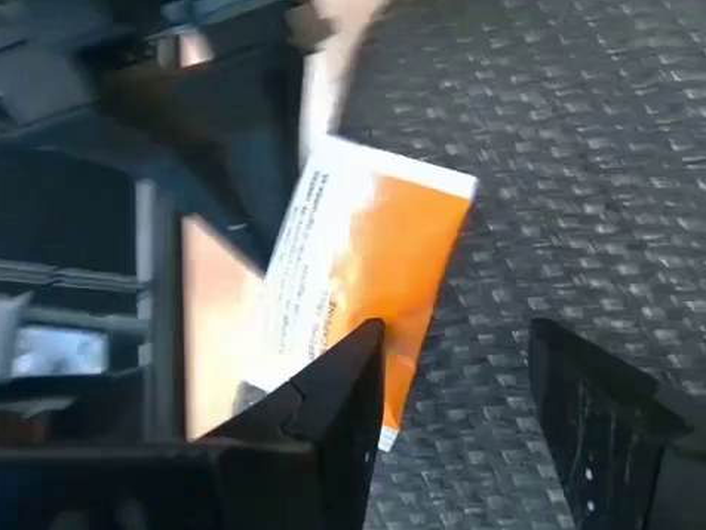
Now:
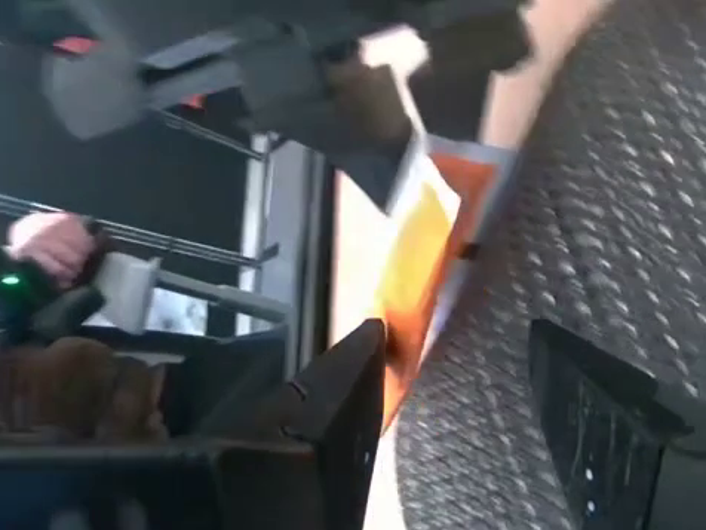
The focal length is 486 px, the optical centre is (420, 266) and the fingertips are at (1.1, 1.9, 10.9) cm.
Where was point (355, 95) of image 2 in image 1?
[146, 97]
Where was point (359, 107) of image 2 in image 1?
[149, 110]
